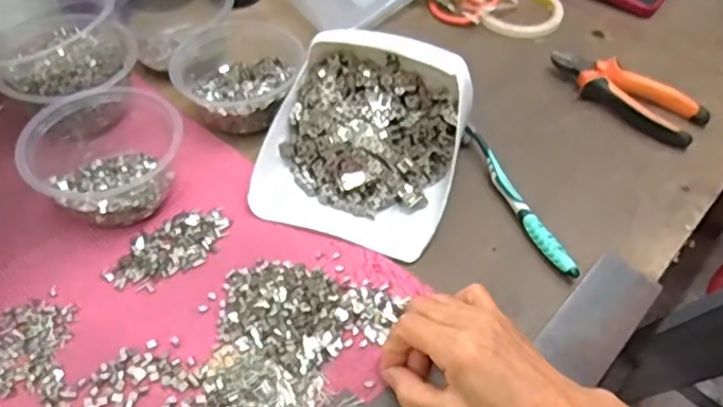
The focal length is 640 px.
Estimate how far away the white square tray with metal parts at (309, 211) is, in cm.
52.1
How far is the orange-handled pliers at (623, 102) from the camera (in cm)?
61.4
